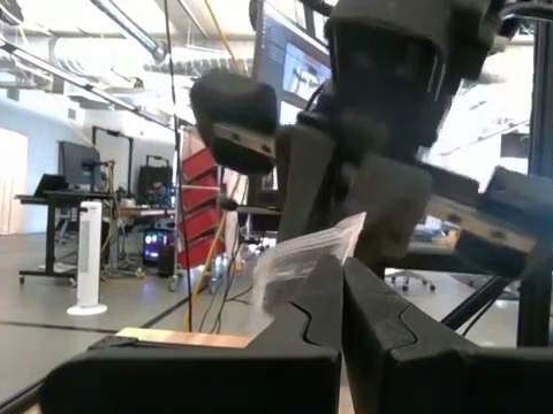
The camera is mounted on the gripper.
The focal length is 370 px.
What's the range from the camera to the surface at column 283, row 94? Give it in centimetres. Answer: 104.5cm
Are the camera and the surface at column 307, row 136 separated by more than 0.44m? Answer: No
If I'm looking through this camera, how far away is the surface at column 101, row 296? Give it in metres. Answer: 3.762m
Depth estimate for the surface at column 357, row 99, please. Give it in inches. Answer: 7.3in
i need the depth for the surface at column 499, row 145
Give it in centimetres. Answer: 429.4cm
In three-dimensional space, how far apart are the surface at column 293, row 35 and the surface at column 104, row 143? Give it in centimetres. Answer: 456.3cm
